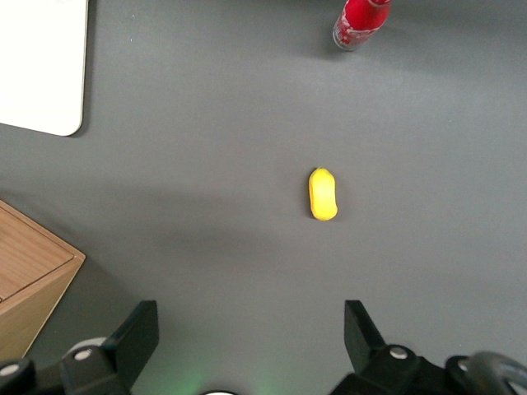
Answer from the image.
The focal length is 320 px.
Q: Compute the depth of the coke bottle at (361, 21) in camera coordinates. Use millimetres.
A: 365
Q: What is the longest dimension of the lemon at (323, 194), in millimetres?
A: 86
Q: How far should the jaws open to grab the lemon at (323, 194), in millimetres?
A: 42
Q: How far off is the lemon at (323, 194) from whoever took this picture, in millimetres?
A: 495
